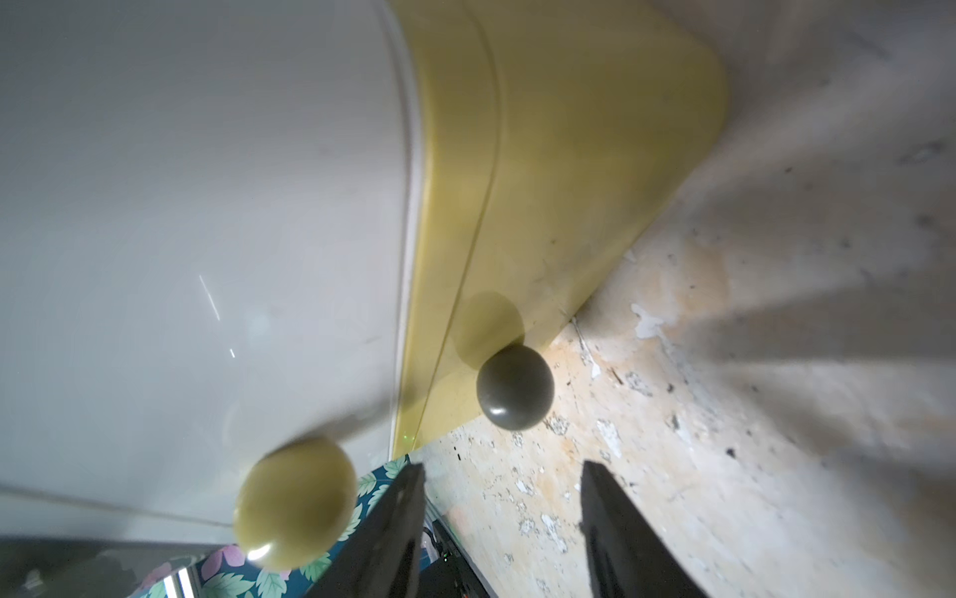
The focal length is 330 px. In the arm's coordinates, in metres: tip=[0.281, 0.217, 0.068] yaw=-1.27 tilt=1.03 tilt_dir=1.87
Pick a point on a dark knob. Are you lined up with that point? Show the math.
Dark knob: at (514, 387)
Going straight down, the gripper lands at: (635, 400)
Offset right in the image ≈ -0.018 m
Offset up in the image ≈ 0.010 m
Image right, in the arm's axes = (cos(yaw), sin(yaw)) = (cos(-1.27), sin(-1.27)) = (0.296, -0.955)
Image up, in the arm's axes = (-sin(yaw), cos(yaw)) = (0.955, 0.296)
Move = offset right · image right + offset up · image up = -0.018 · (0.296, -0.955) + 0.010 · (0.955, 0.296) = (0.004, 0.020) m
New position = tip + move = (0.281, 0.217) + (0.004, 0.020) = (0.285, 0.237) m
Distance to move = √(0.004² + 0.020²) = 0.02040 m
Lined up (within 0.02 m)? 0.02040 ≥ 0.02, so no
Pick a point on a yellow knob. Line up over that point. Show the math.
Yellow knob: at (295, 504)
Going straight down, the gripper lands at: (635, 400)
Offset right in the image ≈ -0.017 m
Offset up in the image ≈ 0.005 m, ignoring height (the point only appears below the landing spot because of the viewpoint)
Image right, in the arm's axes = (cos(yaw), sin(yaw)) = (cos(-1.27), sin(-1.27)) = (0.296, -0.955)
Image up, in the arm's axes = (-sin(yaw), cos(yaw)) = (0.955, 0.296)
Move = offset right · image right + offset up · image up = -0.017 · (0.296, -0.955) + 0.005 · (0.955, 0.296) = (0.000, 0.018) m
New position = tip + move = (0.281, 0.217) + (0.000, 0.018) = (0.281, 0.235) m
Distance to move = √(0.000² + 0.018²) = 0.018 m
Lined up to begin with (within 0.02 m)? 0.018 < 0.02, so yes
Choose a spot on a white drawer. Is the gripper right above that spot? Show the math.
White drawer: at (207, 155)
Going straight down, the gripper lands at: (635, 400)
Offset right in the image ≈ 0.008 m, ignoring height (the point only appears left of the landing spot because of the viewpoint)
Offset up in the image ≈ 0.083 m
Image right, in the arm's axes = (cos(yaw), sin(yaw)) = (cos(-1.27), sin(-1.27)) = (0.296, -0.955)
Image up, in the arm's axes = (-sin(yaw), cos(yaw)) = (0.955, 0.296)
Move = offset right · image right + offset up · image up = 0.008 · (0.296, -0.955) + 0.083 · (0.955, 0.296) = (0.082, 0.017) m
New position = tip + move = (0.281, 0.217) + (0.082, 0.017) = (0.363, 0.234) m
Distance to move = √(0.082² + 0.017²) = 0.084 m
Lined up (within 0.02 m)? 0.084 ≥ 0.02, so no
